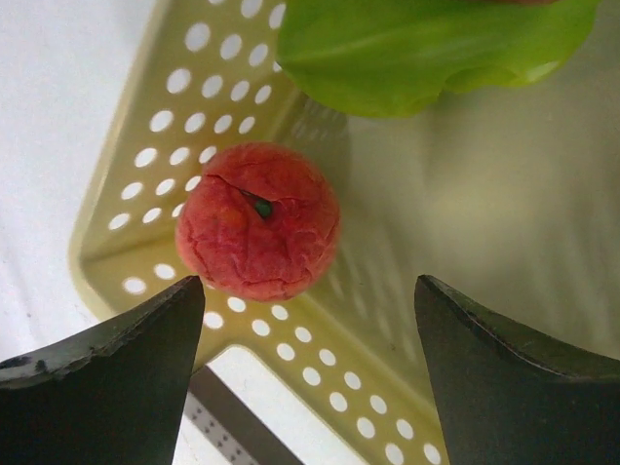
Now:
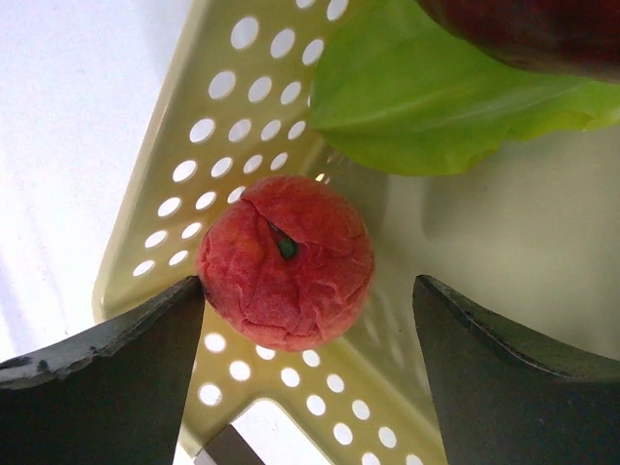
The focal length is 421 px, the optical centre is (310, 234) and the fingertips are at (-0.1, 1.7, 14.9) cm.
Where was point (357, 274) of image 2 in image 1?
[328, 216]
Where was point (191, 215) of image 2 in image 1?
[165, 172]
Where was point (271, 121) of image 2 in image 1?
[240, 81]
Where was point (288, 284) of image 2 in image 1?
[274, 239]
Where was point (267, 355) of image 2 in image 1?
[239, 308]
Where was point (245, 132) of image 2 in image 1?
[217, 88]
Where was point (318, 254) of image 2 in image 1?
[293, 207]
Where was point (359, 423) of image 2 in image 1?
[326, 368]
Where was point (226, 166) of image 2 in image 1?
[199, 122]
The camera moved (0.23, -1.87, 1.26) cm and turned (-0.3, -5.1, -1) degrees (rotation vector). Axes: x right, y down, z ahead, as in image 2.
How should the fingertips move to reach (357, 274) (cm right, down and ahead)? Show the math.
In image 1: (328, 216)
Lens distortion: small
With the camera's turn undone = (328, 216) rotated by (0.3, 5.1, 1) degrees = (366, 214)
Shift in y = 214 - 274 = -60 px
Pixels from centre = 214 - 234 = -20 px
Depth = (focal length * move down - pixels from centre * move ahead) / shift = (421 * (-1.87) - (-20) * 1.26) / (-60) = (-787.27 - (-25.2)) / (-60) = -762.07 / (-60) = 12.7 cm
Right of the camera = (x - centre x) * depth / focal length = (357 - 310) * 12.7 / 421 = 1.4 cm
Down from the camera = (y - centre y) * depth / focal length = (274 - 234) * 12.7 / 421 = 1.2 cm
Offset = (right, down, depth) - fingertips = (1.4, 1.2, 12.7) - (-0.1, 1.7, 14.9) = (1.5, -0.5, -2.2) cm
If I closed now, would that point be between the fingertips? no
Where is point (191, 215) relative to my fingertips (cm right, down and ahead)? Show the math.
In image 1: (165, 172)
Lens distortion: small
With the camera's turn undone = (165, 172) rotated by (0.3, 5.1, 1) degrees = (207, 169)
Shift in y = 169 - 215 = -46 px
Pixels from centre = 169 - 234 = -65 px
Depth = (focal length * move down - pixels from centre * move ahead) / shift = (421 * (-1.87) - (-65) * 1.26) / (-46) = (-787.27 - (-81.9)) / (-46) = -705.37 / (-46) = 15.3 cm
Right of the camera = (x - centre x) * depth / focal length = (191 - 310) * 15.3 / 421 = -4.3 cm
Down from the camera = (y - centre y) * depth / focal length = (215 - 234) * 15.3 / 421 = -0.7 cm
Offset = (right, down, depth) - fingertips = (-4.3, -0.7, 15.3) - (-0.1, 1.7, 14.9) = (-4.2, -2.4, 0.4) cm
If I closed now, would that point be between the fingertips? no
